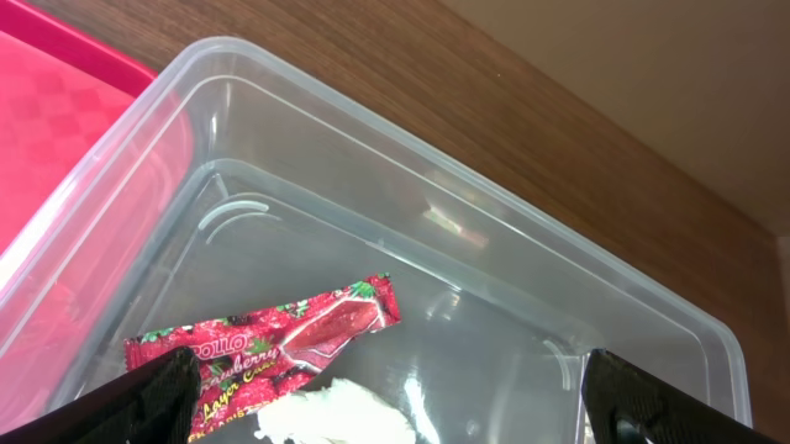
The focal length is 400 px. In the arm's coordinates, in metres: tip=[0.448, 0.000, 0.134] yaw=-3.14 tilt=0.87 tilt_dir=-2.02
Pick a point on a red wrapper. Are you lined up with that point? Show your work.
Red wrapper: pixel (264, 349)
Going straight down, the gripper lands at: (284, 360)
Gap right in the picture ≈ -0.010 m
Gap up in the picture ≈ 0.005 m
Picture right, in the arm's axes = (cos(yaw), sin(yaw)) = (cos(-3.14), sin(-3.14)) = (-1.000, -0.002)
Picture up, in the arm's axes = (-sin(yaw), cos(yaw)) = (0.002, -1.000)
Move = gap right × picture right + gap up × picture up = -0.010 × (-1.000, -0.002) + 0.005 × (0.002, -1.000) = (0.010, -0.005) m
Goal = tip + move = (0.448, 0.000) + (0.010, -0.005) = (0.458, -0.005) m
Distance to move = √(0.010² + (-0.005)²) = 0.011 m
Lined up (within 0.02 m)? 0.011 < 0.02, so yes
